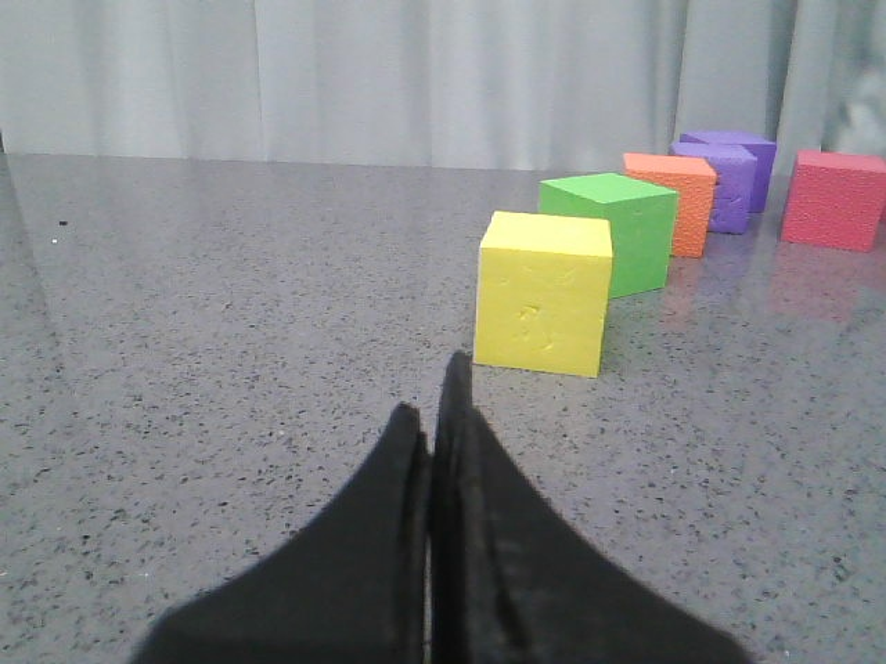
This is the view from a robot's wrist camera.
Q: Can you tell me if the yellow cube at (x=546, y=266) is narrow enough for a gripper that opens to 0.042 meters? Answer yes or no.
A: no
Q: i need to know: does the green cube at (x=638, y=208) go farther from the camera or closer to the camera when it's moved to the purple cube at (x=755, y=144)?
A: farther
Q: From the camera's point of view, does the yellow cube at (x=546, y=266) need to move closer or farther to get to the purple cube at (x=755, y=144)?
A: farther
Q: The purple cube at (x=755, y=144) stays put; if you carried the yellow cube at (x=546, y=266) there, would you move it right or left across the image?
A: right
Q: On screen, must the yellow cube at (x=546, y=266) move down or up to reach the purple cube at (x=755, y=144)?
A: up
